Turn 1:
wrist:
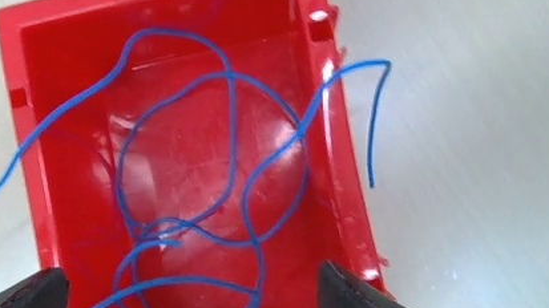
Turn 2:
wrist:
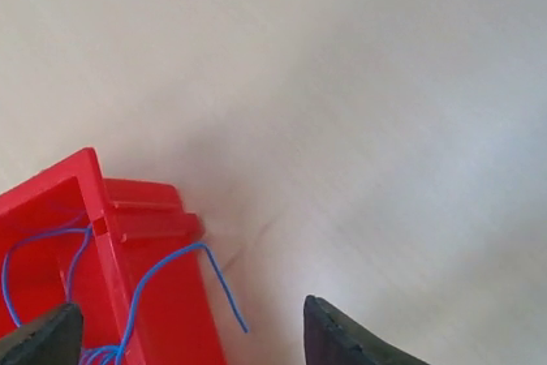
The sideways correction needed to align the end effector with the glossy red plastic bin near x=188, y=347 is 0.5 centimetres left.
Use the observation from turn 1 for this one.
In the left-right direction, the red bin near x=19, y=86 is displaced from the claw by 6.5 centimetres left.
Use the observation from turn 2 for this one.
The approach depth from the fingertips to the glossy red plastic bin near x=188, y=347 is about 3.7 centimetres.
